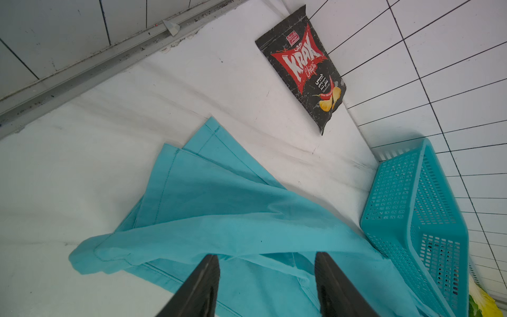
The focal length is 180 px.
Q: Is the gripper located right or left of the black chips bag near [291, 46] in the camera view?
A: Left.
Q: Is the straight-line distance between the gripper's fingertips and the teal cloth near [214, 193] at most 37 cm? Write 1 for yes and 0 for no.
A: 1
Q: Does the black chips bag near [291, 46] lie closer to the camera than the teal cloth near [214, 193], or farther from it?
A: Farther.
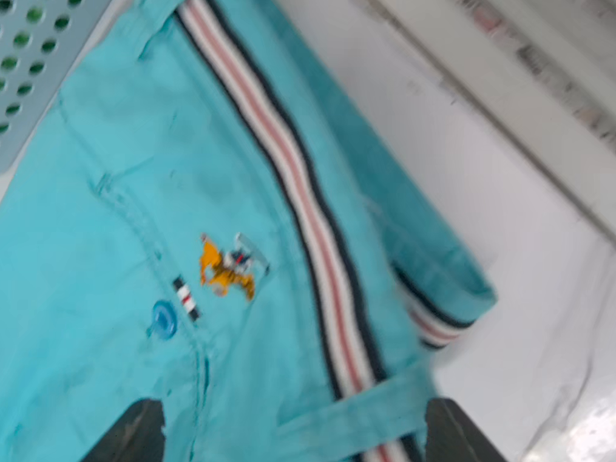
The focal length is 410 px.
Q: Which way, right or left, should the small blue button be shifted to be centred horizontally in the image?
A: Right.
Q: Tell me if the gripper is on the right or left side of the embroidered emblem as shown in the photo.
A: Right.
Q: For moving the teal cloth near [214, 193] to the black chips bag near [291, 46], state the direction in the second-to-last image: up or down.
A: Up.
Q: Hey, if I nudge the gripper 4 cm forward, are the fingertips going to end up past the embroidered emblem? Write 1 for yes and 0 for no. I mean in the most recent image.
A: 0
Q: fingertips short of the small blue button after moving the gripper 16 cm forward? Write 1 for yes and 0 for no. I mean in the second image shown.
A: 0
